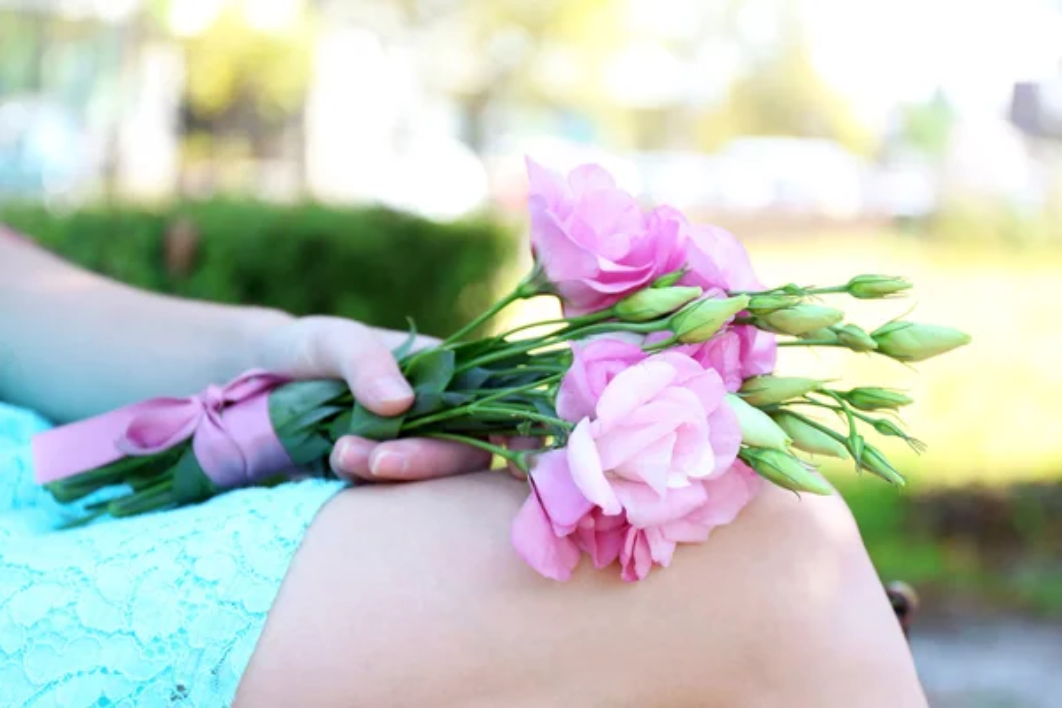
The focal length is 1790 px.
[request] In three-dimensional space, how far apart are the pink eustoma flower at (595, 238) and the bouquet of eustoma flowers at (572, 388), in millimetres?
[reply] 85 mm.
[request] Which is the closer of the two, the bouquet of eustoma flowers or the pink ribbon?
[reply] The bouquet of eustoma flowers.
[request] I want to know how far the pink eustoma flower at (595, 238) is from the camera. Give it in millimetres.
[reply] 815 mm.
